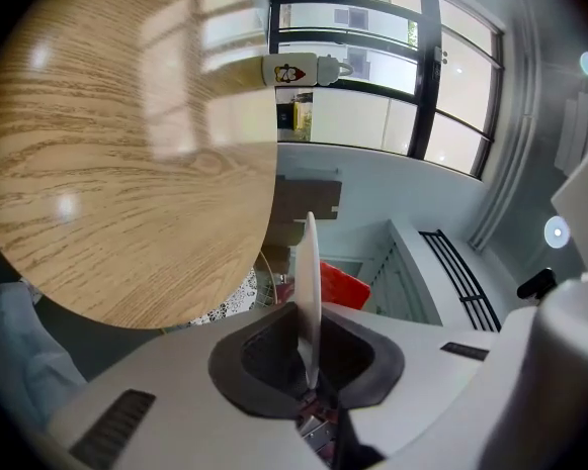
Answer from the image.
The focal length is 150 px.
Input: Do you think the watermelon @ <344, 284> or the point at <201, 185> is closer to the camera?
Output: watermelon @ <344, 284>
Input: Camera distance of the point at <422, 216>, in cm? Just the number.
Output: 225.9
Input: what depth is the point at <437, 282> at
I need it in cm. Just the number.
Output: 143.4
Input: What's the range from the camera to the point at <319, 190>, in cm? Just the number.
Output: 218.1
Input: Let me check the distance from the point at <329, 343> to the watermelon @ <344, 284>. I need it in cm. Just the number.
Output: 5.9
Input: Okay, how far behind the point at <329, 343> does the point at <230, 284> sit, in cm? Just the number.
Output: 16.5
